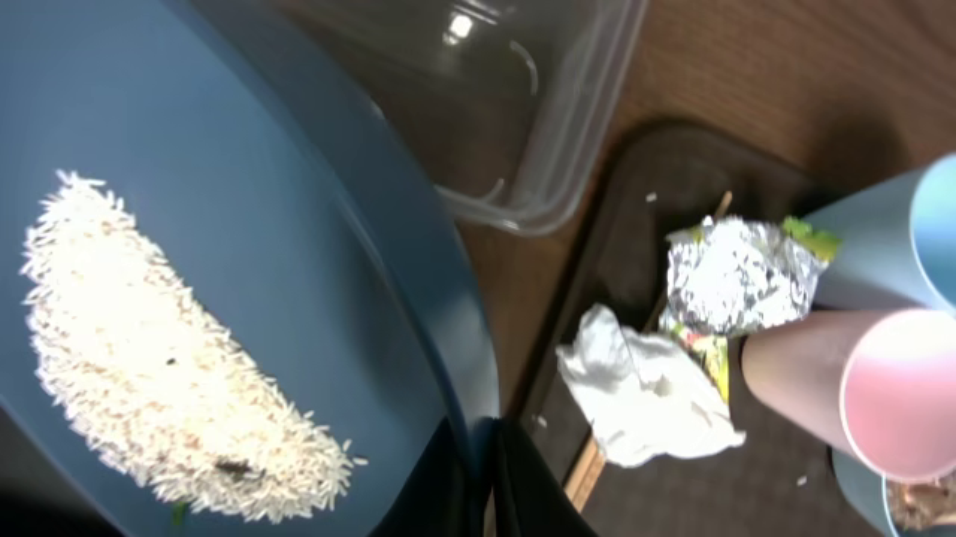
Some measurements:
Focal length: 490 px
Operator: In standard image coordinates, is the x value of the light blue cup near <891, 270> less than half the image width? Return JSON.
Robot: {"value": "no"}
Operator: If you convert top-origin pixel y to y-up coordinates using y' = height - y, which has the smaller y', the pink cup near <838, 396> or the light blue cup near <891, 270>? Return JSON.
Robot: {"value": "the pink cup"}
